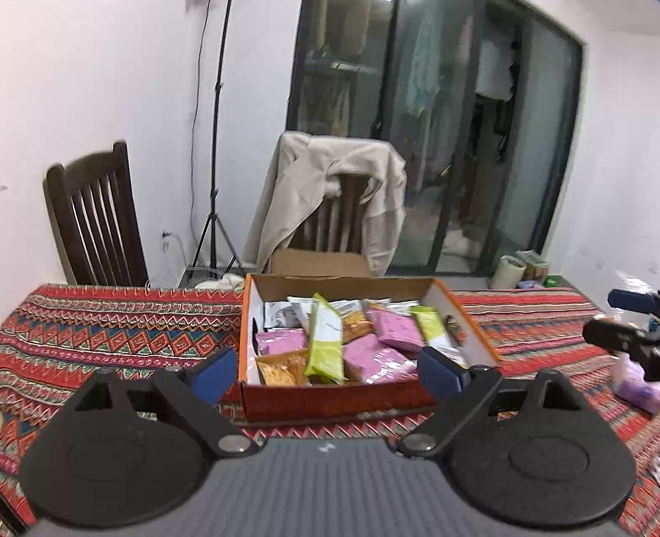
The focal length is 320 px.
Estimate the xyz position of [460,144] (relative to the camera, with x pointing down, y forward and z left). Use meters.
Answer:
(-0.840, 1.896, -0.880)

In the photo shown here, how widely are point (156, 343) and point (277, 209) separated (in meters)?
0.798

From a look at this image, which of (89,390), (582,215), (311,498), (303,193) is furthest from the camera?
(582,215)

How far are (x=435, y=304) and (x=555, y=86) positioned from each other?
2554 millimetres

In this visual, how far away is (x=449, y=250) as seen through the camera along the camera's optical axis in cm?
265.5

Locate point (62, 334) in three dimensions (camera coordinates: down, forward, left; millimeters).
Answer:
(104, 367, 433)

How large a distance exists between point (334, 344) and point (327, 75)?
1.779 meters

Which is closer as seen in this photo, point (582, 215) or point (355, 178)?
point (355, 178)

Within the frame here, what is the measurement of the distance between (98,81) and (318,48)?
1.393 meters

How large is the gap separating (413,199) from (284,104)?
3.620ft

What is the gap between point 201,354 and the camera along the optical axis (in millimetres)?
407

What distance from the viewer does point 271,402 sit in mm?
310

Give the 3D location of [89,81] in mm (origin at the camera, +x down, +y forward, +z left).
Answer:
(-486, 527, 619)

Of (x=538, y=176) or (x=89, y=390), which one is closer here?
(x=89, y=390)

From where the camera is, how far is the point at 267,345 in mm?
403

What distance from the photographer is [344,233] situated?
49.69 inches

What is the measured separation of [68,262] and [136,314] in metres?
0.327

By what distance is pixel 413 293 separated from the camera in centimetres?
55.5

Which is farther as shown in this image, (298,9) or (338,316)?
(298,9)

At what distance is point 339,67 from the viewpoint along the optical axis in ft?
5.382

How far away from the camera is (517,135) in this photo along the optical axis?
192.0 centimetres

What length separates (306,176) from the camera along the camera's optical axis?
1113 mm

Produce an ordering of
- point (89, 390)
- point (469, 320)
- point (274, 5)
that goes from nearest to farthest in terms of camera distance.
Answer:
1. point (89, 390)
2. point (469, 320)
3. point (274, 5)
